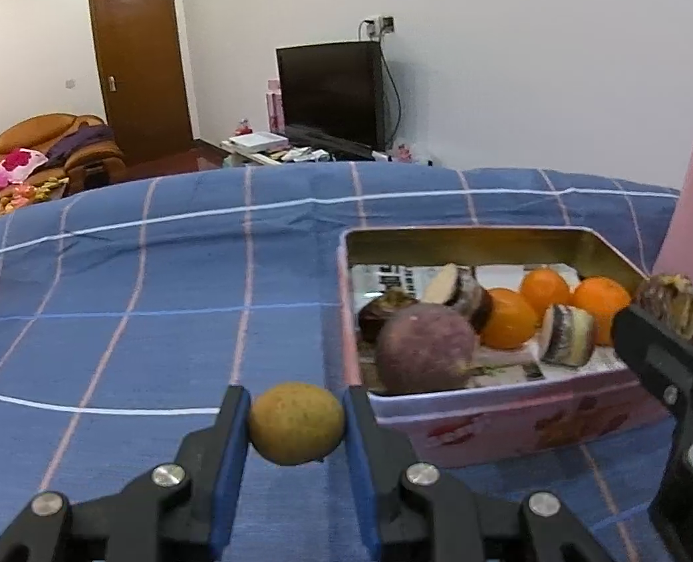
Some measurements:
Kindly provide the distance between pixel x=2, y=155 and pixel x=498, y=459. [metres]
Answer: 4.015 m
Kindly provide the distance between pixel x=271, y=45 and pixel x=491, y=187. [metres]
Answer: 2.406 m
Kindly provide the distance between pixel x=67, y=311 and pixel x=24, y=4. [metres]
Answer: 4.401 m
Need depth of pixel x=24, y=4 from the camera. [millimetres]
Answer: 2277 mm
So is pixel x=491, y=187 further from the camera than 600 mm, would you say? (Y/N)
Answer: N
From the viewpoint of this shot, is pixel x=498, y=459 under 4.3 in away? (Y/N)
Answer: N
